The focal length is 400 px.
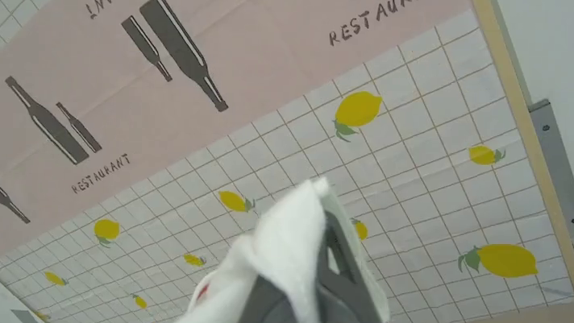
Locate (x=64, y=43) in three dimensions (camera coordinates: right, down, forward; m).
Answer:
(-0.358, -0.191, 0.657)

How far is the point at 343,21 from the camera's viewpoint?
0.54 metres

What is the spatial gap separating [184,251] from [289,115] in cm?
40.0

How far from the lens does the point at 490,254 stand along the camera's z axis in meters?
0.66

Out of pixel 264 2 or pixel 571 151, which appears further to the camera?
pixel 571 151

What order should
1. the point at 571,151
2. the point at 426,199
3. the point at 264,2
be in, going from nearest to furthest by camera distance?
the point at 264,2
the point at 426,199
the point at 571,151

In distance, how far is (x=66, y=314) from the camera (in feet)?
3.50

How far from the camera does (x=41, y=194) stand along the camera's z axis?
842mm

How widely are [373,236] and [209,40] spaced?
0.42 m

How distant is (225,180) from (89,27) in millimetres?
324

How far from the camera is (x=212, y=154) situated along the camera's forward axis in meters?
0.69

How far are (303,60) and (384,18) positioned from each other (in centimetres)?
12.3

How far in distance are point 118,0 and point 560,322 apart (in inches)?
36.47

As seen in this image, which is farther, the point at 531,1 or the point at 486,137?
the point at 531,1

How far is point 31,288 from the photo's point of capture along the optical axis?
1039 mm

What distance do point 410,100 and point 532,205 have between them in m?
0.26

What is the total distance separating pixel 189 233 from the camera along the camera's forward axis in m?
0.80

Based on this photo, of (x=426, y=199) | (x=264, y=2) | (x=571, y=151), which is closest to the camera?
(x=264, y=2)

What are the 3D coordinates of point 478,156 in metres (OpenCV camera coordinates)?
(0.283, -0.007, 0.582)

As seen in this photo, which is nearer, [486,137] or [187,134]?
[486,137]

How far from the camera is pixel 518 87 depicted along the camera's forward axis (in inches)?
20.77

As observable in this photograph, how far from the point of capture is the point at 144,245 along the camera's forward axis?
85.0cm

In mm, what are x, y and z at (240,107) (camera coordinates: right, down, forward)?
(-73, -85, 640)
